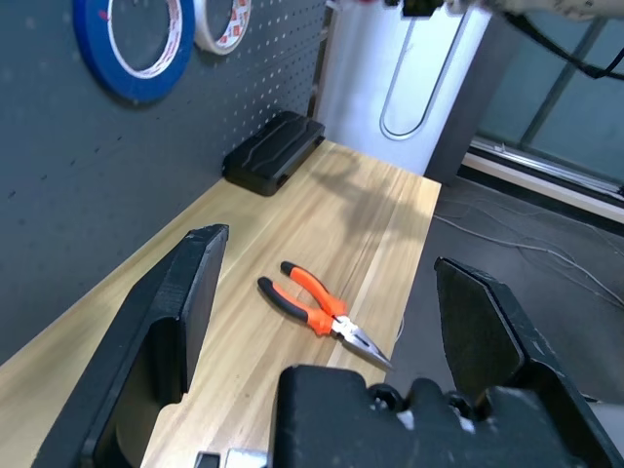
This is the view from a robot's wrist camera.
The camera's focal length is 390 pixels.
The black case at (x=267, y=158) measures 0.08 m across.
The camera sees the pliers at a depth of 0.39 m.
